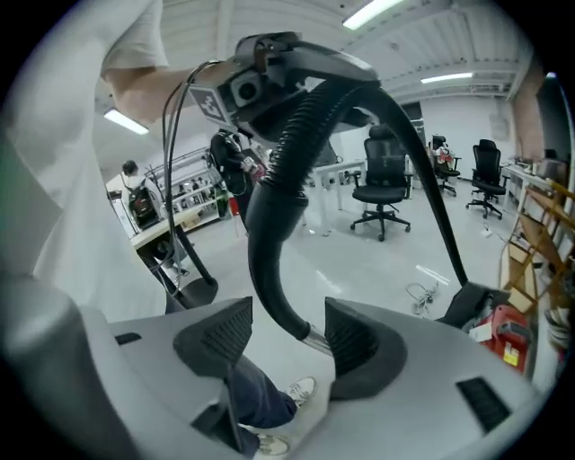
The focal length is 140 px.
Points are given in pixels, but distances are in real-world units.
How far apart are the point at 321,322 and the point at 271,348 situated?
0.329 metres

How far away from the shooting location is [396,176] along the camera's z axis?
3.887 feet

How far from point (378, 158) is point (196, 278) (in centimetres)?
252.5

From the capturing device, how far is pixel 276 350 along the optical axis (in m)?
0.623

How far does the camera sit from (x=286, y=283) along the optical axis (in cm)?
108.2

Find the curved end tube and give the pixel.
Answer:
(269, 260)

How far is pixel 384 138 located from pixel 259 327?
215.4 cm

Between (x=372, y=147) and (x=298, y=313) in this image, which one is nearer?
(x=298, y=313)

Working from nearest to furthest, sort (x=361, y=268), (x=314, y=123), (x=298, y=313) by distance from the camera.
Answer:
(x=314, y=123), (x=298, y=313), (x=361, y=268)

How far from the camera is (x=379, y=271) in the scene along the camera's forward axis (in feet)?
2.991

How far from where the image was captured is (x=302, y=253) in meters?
1.386

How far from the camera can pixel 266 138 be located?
0.426ft

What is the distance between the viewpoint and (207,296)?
1079 millimetres

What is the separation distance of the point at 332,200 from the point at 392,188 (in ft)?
4.957

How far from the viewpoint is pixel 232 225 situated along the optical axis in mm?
2797

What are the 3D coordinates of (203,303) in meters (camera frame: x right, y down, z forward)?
(-0.735, 0.628, 1.015)

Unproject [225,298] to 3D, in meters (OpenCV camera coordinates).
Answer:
(-0.527, 0.577, 1.057)

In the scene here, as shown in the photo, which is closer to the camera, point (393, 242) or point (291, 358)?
point (291, 358)
